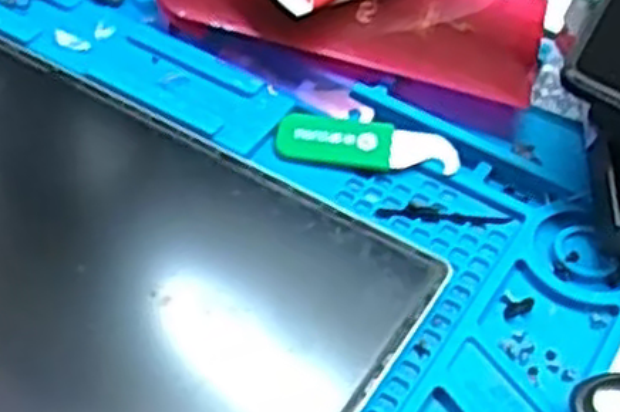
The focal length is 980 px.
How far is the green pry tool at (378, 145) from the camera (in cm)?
38.6
